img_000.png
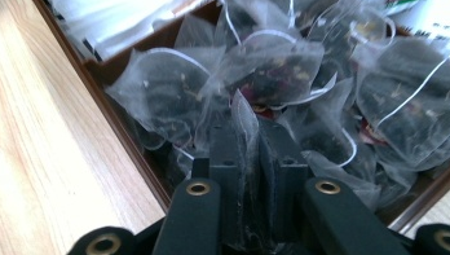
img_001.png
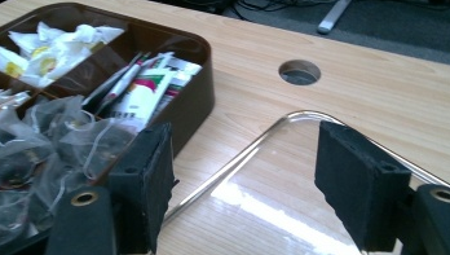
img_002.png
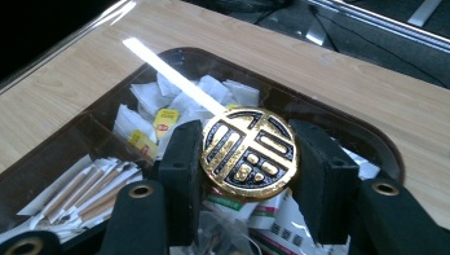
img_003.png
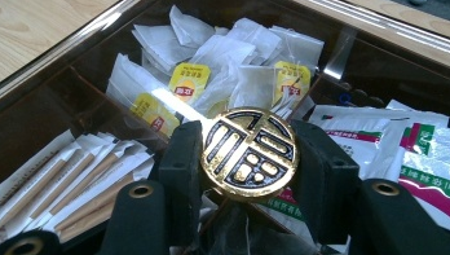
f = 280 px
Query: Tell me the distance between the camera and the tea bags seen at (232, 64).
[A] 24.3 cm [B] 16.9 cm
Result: B
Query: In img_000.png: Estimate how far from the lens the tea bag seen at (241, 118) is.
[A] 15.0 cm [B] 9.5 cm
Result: B
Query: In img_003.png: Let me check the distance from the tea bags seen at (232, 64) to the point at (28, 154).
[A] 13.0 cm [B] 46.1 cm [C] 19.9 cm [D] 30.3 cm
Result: A
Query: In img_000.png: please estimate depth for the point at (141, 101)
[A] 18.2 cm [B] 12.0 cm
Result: B
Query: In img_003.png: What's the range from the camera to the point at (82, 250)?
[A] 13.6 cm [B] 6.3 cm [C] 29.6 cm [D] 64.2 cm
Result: B
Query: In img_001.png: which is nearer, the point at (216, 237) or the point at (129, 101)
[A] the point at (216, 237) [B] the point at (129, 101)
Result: A
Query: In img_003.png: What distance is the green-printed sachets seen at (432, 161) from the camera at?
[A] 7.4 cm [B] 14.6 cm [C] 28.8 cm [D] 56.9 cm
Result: B
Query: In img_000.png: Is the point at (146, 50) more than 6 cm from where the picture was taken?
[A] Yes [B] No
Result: A
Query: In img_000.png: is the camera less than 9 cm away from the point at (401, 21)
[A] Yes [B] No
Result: B
